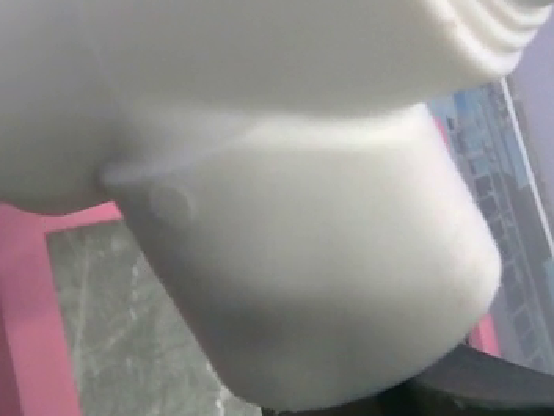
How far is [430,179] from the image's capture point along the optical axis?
83mm

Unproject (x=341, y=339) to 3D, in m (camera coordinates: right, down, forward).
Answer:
(0.007, 0.015, 0.082)

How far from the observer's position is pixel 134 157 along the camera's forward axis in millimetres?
80

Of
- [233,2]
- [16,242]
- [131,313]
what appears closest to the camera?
[233,2]

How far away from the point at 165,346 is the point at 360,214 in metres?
0.210

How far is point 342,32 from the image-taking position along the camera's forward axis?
0.070 m

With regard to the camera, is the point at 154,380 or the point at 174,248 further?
the point at 154,380

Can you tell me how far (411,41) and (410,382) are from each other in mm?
34

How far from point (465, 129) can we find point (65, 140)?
51.2 centimetres

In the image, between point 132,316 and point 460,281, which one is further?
point 132,316

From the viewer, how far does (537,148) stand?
2.336 ft

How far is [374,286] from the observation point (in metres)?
0.080

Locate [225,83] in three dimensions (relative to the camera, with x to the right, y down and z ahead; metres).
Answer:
(-0.006, -0.014, 0.074)

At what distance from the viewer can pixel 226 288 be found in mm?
82

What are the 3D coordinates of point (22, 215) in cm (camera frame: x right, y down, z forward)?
(-8.0, 0.3, 20.5)

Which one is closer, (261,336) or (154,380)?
(261,336)

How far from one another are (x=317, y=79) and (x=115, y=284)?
201mm

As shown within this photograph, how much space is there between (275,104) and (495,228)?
52.5cm

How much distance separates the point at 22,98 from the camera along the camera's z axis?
0.082 m

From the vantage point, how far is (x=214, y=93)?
75mm

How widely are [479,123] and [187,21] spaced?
548mm

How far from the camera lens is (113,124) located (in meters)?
0.079

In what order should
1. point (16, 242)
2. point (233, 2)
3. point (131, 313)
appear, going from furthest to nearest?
point (131, 313) → point (16, 242) → point (233, 2)
